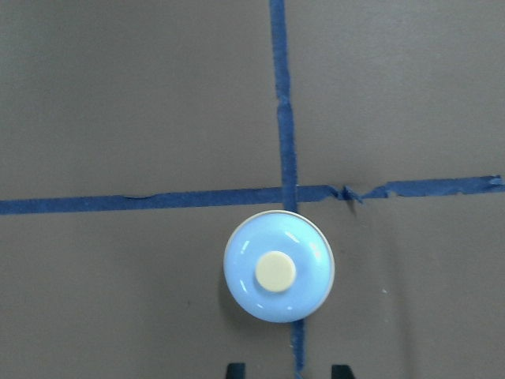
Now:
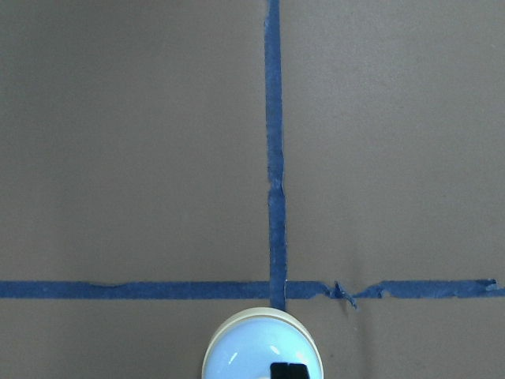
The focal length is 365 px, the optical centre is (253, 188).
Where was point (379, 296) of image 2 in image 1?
[386, 196]
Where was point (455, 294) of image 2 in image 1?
[460, 191]
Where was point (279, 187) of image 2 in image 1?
[287, 103]
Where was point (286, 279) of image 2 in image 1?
[297, 185]
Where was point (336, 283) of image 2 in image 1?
[344, 186]
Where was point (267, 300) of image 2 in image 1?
[280, 203]
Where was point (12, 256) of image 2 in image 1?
[59, 177]
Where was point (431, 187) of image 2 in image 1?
[432, 92]
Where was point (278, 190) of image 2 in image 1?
[286, 105]
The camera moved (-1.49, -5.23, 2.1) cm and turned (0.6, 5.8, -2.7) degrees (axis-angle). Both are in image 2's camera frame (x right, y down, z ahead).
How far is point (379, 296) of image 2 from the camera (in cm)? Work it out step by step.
Same point in image 1: (386, 196)
Lens distortion: small
Without the rotation = (386, 196) rotated by (-0.6, -5.8, 2.7) degrees = (345, 205)
Shift in y = 205 − 296 = -91 px
Pixels from centre = 205 − 188 = 17 px
Depth = (focal length × move down − pixels from centre × move ahead) ÷ shift = (365 × (-5.23) − 17 × 2.1) ÷ (-91) = (-1908.95 − 35.7) ÷ (-91) = -1944.65 ÷ (-91) = 21.4 cm
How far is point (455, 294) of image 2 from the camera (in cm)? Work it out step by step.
Same point in image 1: (460, 191)
Lens distortion: small
Without the rotation = (460, 191) rotated by (-0.6, -5.8, 2.7) degrees = (413, 203)
Shift in y = 203 − 294 = -91 px
Pixels from centre = 203 − 188 = 15 px
Depth = (focal length × move down − pixels from centre × move ahead) ÷ shift = (365 × (-5.23) − 15 × 2.1) ÷ (-91) = (-1908.95 − 31.5) ÷ (-91) = -1940.45 ÷ (-91) = 21.3 cm
